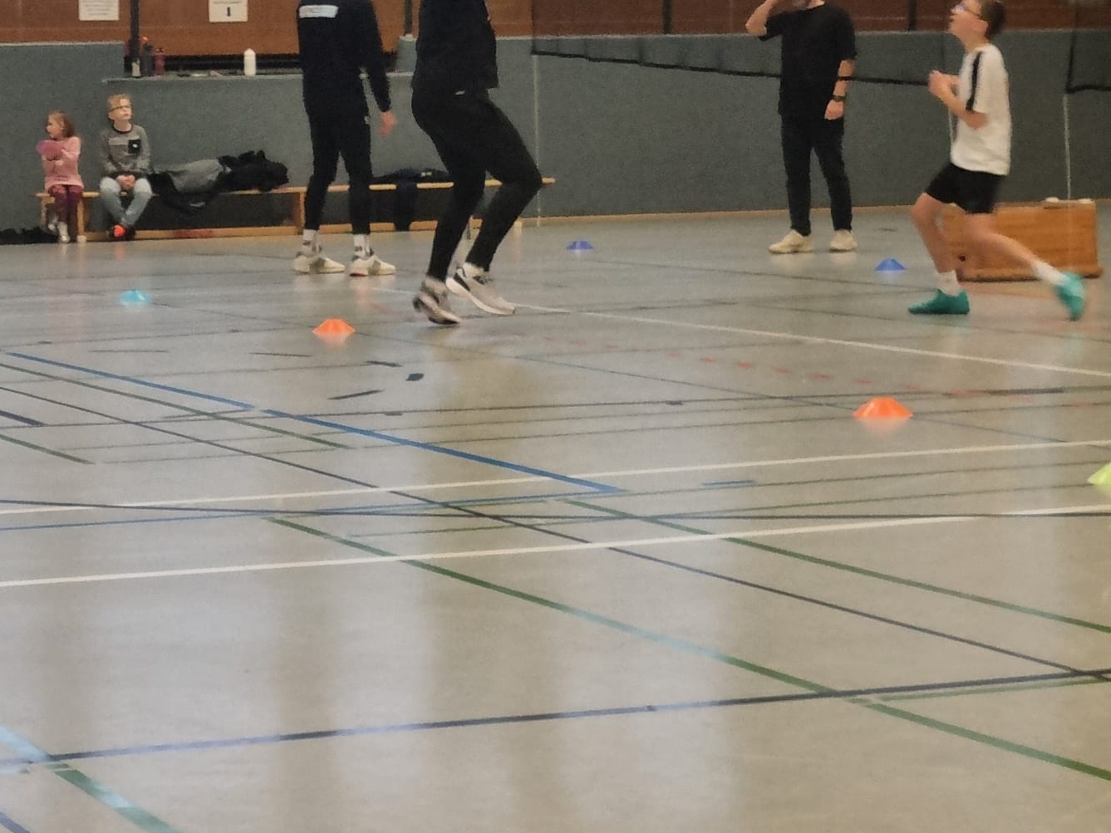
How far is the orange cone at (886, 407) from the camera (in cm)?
735.2
